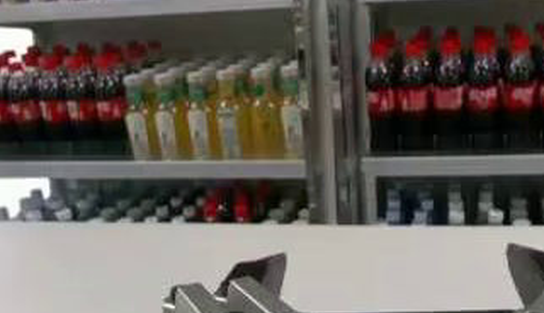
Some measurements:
Prompt: quick check: the spot at pixel (279, 39) or the spot at pixel (17, 288) closer to cam?
Response: the spot at pixel (17, 288)

Prompt: Looking from the camera, how much further away is the spot at pixel (172, 131) than the spot at pixel (442, 106)?
Response: 20.6 centimetres

Prompt: The spot at pixel (538, 7) or the spot at pixel (77, 242), farther from camera?
Response: the spot at pixel (538, 7)

Prompt: camera to the spot at pixel (427, 128) distance pls
Response: 115.8 centimetres

Prompt: what is distance between the spot at pixel (279, 39) and the spot at pixel (77, 242)
Response: 91.6 centimetres

